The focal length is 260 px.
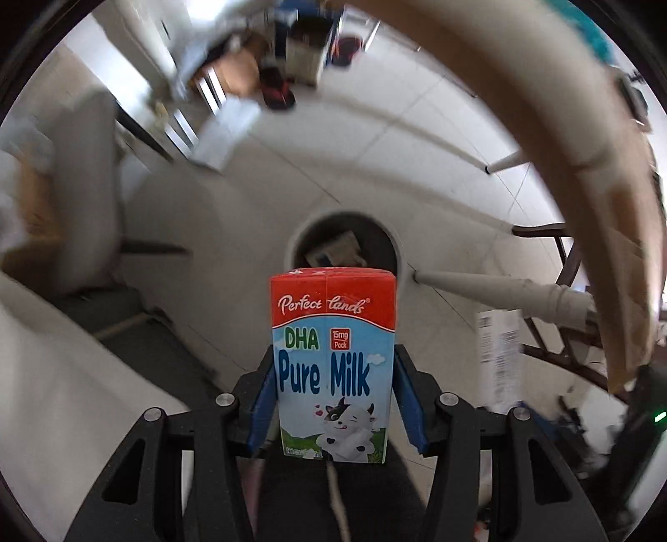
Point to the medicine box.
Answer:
(498, 355)

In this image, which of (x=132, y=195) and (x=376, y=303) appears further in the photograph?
(x=132, y=195)

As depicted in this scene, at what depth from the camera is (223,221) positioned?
0.752 metres

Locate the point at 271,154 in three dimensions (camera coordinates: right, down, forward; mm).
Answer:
(-212, -422, 764)

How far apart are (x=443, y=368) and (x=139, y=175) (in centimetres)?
141.4

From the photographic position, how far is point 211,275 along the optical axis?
75.7cm

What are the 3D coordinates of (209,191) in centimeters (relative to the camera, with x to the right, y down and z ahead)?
(-41.5, -29.4, 73.6)

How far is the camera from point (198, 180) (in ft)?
2.380

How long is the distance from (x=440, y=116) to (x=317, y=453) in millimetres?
1225

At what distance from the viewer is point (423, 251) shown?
89.8cm

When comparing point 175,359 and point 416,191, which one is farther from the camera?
point 416,191

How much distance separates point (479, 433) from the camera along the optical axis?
0.055m

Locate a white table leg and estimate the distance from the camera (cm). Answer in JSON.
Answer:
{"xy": [500, 288], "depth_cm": 47.2}

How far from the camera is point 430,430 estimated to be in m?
0.063

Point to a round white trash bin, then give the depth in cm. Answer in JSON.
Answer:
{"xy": [301, 237], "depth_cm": 53.9}

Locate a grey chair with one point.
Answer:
[84,175]

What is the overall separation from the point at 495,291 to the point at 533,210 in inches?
36.74

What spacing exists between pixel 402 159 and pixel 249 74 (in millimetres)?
653

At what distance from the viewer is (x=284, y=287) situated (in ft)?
0.314

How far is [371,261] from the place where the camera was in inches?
25.59

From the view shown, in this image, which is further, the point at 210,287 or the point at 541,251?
the point at 541,251
